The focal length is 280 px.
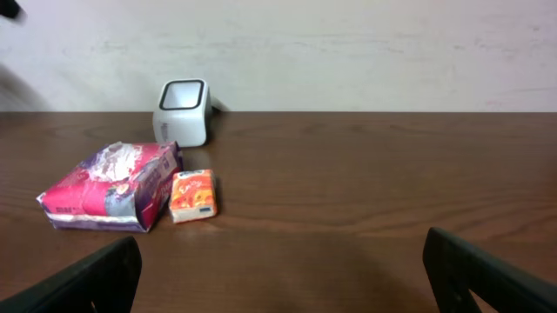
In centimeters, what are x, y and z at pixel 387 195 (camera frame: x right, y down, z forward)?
(14.6, 5.2, 36.7)

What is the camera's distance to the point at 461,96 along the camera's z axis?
563 millimetres

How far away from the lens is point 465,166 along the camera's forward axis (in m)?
0.415

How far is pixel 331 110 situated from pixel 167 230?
41.0cm

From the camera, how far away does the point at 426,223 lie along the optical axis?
0.321 m

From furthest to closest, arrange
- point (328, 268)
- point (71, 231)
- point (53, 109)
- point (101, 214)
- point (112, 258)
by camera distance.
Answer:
point (53, 109)
point (71, 231)
point (101, 214)
point (328, 268)
point (112, 258)

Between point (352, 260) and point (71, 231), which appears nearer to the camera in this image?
point (352, 260)

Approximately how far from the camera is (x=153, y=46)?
56.0 centimetres

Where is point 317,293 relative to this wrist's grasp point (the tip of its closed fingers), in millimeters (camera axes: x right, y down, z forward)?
(38, 90, 160)

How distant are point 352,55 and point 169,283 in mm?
482

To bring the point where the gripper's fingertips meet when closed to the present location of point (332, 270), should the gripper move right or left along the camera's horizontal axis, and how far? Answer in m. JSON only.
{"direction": "right", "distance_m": 0.055}

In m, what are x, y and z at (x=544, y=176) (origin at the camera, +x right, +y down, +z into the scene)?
(0.372, 0.030, 0.388)

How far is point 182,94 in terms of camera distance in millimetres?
501

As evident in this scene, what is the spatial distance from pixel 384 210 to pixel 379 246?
5.7 centimetres

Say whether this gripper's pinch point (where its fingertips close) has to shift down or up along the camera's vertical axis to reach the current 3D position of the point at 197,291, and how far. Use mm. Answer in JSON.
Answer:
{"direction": "down", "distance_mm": 92}

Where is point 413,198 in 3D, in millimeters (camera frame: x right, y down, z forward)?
(176, 55, 359)

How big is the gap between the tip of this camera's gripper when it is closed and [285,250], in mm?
213

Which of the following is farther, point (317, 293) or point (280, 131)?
point (280, 131)

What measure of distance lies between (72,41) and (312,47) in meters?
0.486

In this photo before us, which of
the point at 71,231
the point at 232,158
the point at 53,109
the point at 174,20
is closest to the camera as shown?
the point at 71,231

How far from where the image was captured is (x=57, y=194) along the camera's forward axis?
1.009 feet

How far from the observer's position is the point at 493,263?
0.067m

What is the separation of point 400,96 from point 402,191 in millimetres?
277

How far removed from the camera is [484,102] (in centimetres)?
56.5

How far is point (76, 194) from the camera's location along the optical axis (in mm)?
304

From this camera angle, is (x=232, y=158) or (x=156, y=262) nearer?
(x=156, y=262)

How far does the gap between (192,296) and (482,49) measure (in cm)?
61.6
